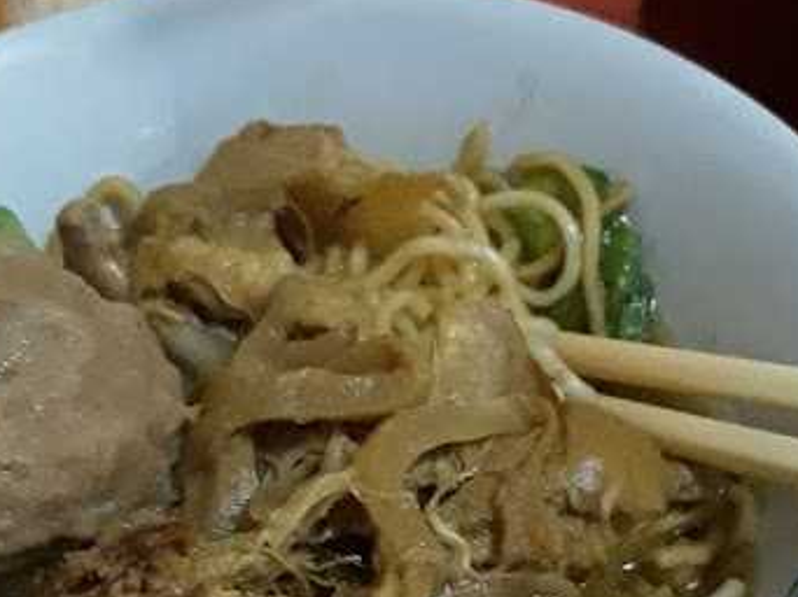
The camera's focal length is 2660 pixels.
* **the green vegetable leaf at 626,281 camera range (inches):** 18.4
